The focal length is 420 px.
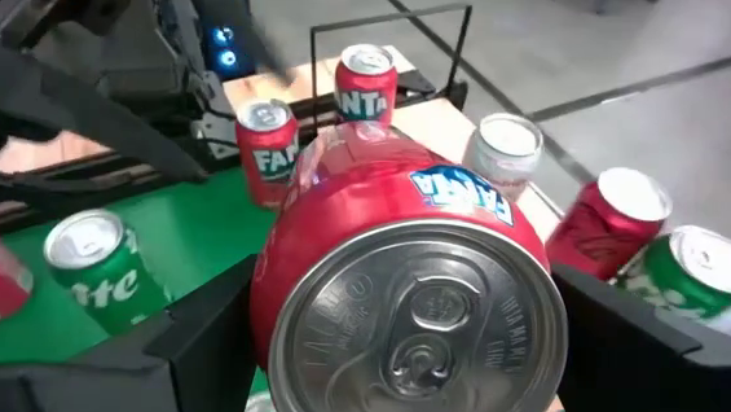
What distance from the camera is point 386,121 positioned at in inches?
18.14

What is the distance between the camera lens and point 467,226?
67 millimetres

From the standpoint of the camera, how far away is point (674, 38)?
262.7cm

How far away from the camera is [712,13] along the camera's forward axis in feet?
9.381

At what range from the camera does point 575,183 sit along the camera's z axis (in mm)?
1739

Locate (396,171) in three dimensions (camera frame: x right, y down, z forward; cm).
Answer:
(0.6, -0.6, 7.7)

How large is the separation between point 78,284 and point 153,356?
0.318m

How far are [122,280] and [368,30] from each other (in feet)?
7.952

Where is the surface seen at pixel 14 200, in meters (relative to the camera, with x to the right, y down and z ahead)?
(-0.366, -0.006, 0.437)

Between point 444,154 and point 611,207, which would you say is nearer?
point 611,207

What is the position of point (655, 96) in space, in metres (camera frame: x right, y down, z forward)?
(1.533, -0.578, 2.199)

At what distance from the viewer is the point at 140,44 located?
40.8 cm

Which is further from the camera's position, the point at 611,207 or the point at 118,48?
the point at 118,48

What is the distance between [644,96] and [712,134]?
0.357 metres

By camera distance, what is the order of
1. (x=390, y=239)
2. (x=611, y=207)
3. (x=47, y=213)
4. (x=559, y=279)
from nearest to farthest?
(x=390, y=239)
(x=559, y=279)
(x=611, y=207)
(x=47, y=213)

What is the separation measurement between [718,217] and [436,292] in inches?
83.67

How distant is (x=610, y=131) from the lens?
198.8 centimetres

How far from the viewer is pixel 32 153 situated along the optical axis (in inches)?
21.02

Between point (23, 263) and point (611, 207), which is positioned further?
point (23, 263)

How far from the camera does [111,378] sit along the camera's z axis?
4.6 centimetres

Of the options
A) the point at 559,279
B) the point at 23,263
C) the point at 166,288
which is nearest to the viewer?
the point at 559,279

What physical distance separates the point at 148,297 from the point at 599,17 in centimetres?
324.1

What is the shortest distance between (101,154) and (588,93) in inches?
90.27
